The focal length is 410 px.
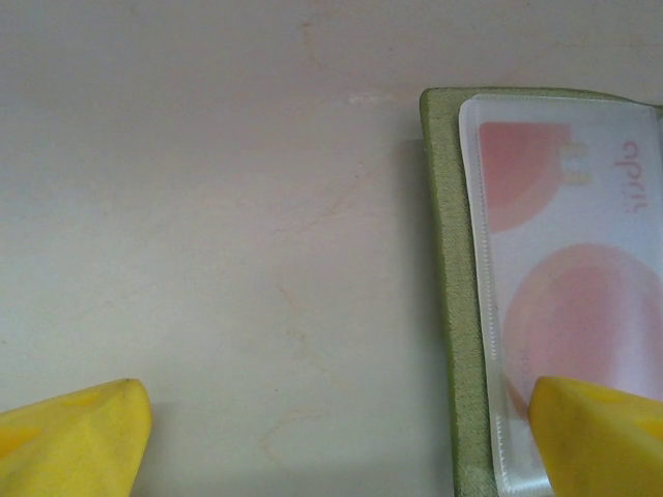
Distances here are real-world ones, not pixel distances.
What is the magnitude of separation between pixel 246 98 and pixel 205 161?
0.02 m

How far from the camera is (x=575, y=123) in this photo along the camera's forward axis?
11.3 cm

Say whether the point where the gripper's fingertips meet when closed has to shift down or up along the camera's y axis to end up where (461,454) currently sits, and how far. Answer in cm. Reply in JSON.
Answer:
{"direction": "down", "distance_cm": 1.7}

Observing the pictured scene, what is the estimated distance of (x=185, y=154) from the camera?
0.11 meters

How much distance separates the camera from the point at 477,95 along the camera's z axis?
110 millimetres

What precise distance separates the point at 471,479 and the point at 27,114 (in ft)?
0.50

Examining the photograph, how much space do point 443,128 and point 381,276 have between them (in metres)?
0.04

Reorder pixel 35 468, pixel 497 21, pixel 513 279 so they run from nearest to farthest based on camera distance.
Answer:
pixel 35 468
pixel 513 279
pixel 497 21

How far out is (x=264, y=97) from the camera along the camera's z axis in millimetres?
118

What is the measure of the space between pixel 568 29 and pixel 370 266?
10.2 cm

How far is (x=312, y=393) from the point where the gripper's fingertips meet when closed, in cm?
1.8

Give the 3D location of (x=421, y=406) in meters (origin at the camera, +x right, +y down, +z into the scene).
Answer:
(0.025, 0.044, 0.112)

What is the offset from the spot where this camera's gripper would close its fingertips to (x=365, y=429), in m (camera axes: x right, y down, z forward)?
(0.007, 0.014, 0.016)

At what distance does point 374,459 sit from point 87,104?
0.13 m

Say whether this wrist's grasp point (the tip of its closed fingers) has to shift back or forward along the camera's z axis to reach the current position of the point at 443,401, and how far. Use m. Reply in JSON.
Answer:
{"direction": "forward", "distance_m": 0.019}

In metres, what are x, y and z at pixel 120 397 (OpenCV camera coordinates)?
(-0.044, 0.031, 0.083)

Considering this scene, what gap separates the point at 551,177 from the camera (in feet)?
0.36

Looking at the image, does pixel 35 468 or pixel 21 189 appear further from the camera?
pixel 21 189

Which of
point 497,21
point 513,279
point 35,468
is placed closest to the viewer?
point 35,468

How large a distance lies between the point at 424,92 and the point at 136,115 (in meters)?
0.08

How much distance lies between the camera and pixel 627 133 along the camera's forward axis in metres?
0.12

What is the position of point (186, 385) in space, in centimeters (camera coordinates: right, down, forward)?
(-3.8, 3.6, 10.7)

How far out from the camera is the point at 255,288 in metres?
0.11

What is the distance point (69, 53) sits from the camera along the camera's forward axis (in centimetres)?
11.4

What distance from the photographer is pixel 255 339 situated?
0.360ft
